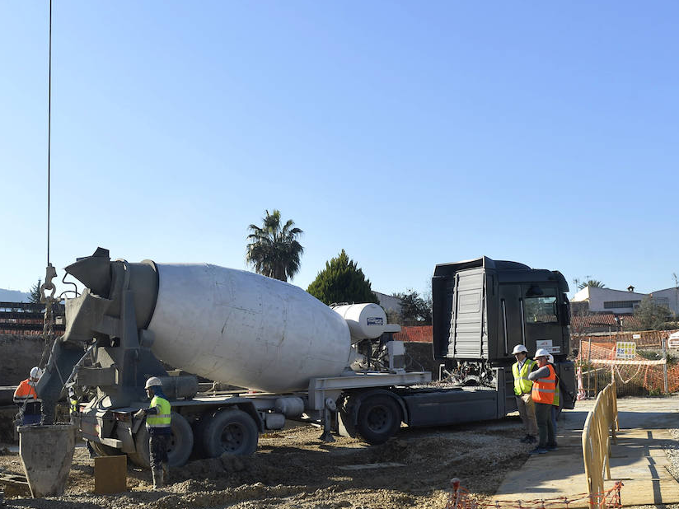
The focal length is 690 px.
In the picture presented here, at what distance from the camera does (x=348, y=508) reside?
8236 millimetres

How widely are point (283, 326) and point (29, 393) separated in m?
4.76

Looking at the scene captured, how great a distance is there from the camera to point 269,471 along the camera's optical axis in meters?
10.5

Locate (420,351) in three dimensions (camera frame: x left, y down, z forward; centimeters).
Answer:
(-349, 423, 3011)

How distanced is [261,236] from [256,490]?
38738 millimetres

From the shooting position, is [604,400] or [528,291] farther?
[528,291]

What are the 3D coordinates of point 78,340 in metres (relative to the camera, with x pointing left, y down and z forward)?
(4.22, 1.39, 10.82)

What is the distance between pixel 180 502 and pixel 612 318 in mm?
53515

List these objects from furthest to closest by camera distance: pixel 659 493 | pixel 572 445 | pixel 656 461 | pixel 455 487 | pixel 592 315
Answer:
pixel 592 315 > pixel 572 445 > pixel 656 461 > pixel 659 493 > pixel 455 487

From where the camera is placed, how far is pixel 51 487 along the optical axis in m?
9.01

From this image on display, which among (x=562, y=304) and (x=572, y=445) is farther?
(x=562, y=304)

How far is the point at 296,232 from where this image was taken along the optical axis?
157 ft

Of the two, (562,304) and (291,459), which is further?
(562,304)

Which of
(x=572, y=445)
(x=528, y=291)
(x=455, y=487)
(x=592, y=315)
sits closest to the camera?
(x=455, y=487)

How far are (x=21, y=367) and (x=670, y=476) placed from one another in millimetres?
21393

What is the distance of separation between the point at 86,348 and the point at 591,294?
232 feet

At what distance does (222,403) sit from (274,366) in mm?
1641

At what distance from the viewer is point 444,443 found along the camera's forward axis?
43.7ft

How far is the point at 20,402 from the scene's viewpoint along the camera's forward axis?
534 inches

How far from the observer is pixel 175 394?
10778 millimetres

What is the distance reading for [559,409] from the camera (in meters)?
14.0

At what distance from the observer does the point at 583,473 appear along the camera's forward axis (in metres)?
9.55

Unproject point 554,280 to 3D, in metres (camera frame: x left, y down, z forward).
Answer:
(-4.62, 0.58, 15.27)
